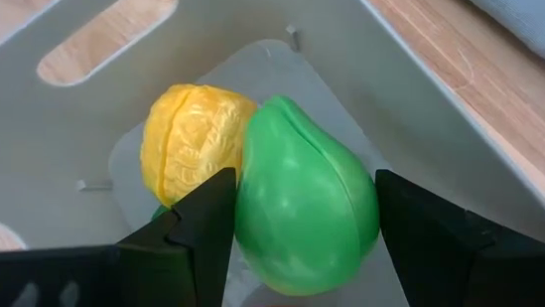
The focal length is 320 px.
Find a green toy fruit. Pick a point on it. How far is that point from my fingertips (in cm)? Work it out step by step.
Where the fingertips would meet: at (313, 187), depth ~ 11.0 cm
Green toy fruit: at (306, 224), depth ~ 8.9 cm
Ahead = object depth - fingertip depth = 8.9 - 11.0 = -2.1 cm
Right of the fingertips ~ -0.4 cm
Down from the fingertips ~ 0.7 cm
Distance = sqrt(ahead**2 + right**2 + down**2) = sqrt((-2.1)**2 + (-0.4)**2 + 0.7**2) = 2.2 cm
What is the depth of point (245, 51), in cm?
16.6
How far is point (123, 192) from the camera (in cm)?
16.4
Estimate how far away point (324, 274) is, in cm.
9.0
